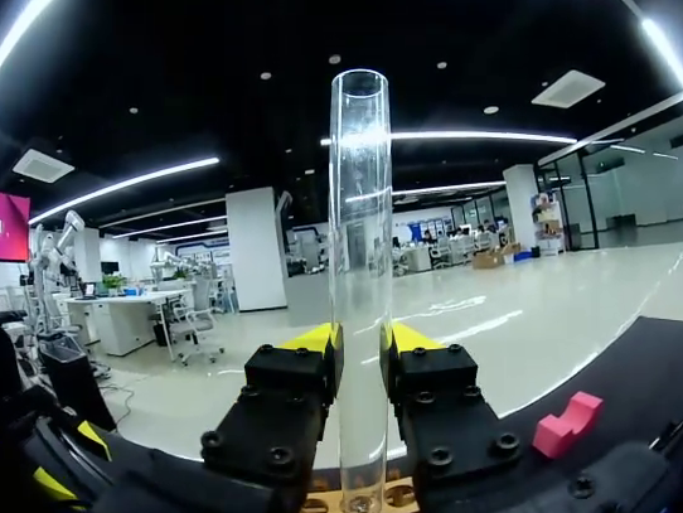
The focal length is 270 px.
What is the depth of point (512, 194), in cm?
567.0
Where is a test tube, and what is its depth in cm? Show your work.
Position in the image: (358, 122)
Edges: (330, 293), (390, 293)
Apparent size = 390 - 330 = 60 px
Physical size: about 2.2 cm
Distance from the camera = focal length * physical size / apparent size = 270 * 2.2 / 60 = 9.9 cm
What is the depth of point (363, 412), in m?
0.089
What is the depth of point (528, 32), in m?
2.061
